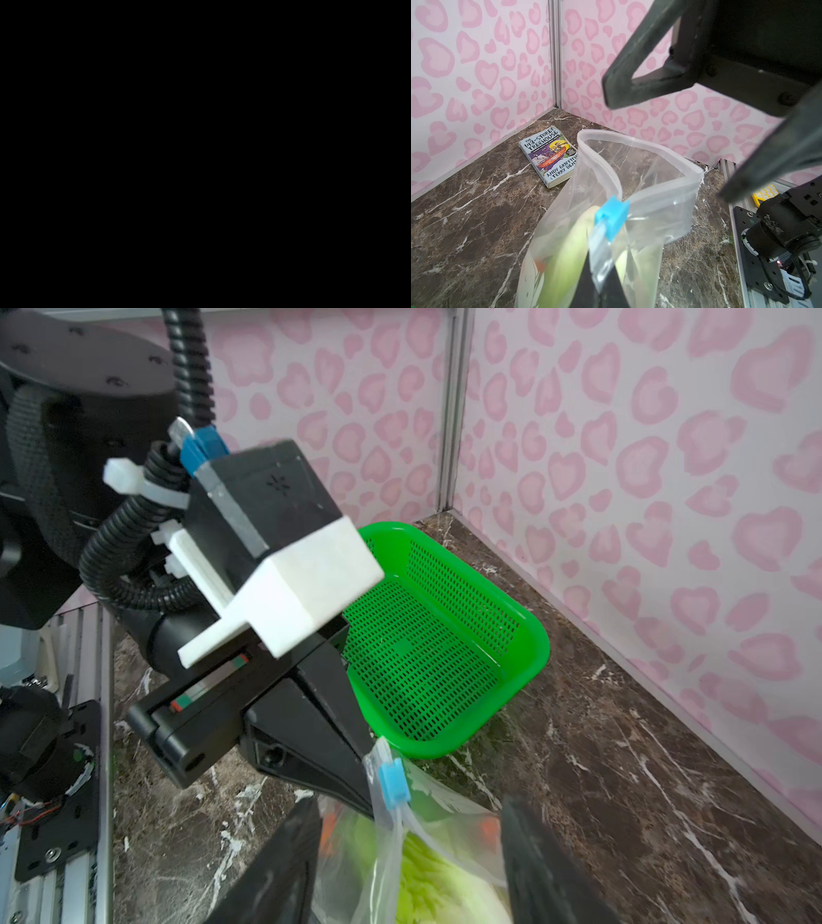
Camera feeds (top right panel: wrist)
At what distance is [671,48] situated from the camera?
4.44 inches

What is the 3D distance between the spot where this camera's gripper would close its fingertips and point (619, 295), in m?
0.04

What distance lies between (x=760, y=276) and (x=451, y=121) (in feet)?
2.59

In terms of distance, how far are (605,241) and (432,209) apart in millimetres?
484

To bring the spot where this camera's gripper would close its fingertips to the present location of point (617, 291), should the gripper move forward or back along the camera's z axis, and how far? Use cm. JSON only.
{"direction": "back", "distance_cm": 3.1}

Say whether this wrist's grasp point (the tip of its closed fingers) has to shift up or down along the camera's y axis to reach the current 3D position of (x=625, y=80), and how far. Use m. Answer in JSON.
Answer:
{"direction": "up", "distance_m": 0.082}

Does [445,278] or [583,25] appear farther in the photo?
[583,25]

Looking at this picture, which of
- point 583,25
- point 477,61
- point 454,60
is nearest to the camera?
point 454,60

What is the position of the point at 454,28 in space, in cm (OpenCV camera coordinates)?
(-37.0, -26.8, 35.3)

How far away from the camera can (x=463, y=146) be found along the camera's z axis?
0.45m

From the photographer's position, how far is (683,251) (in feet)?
1.32

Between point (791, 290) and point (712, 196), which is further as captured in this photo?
point (712, 196)

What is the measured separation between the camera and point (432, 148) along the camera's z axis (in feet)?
1.25

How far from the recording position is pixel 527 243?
13.35 inches

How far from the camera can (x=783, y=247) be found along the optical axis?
0.37 meters

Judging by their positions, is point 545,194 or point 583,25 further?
point 583,25

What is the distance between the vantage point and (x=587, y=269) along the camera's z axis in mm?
71

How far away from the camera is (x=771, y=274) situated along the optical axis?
1.317 ft

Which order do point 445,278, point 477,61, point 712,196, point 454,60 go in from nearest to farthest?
point 445,278
point 454,60
point 477,61
point 712,196

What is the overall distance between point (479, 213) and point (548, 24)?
627 mm

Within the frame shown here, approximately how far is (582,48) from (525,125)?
351 millimetres

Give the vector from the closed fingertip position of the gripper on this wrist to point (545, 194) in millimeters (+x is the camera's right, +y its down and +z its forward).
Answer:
(-173, 48, 335)

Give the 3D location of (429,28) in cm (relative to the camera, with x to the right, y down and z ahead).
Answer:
(-38.6, -24.3, 31.3)

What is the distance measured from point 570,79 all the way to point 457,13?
1.366 ft

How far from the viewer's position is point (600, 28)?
0.60m

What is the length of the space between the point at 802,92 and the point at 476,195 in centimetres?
53.4

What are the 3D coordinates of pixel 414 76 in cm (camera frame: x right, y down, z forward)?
(-42.1, -15.1, 31.3)
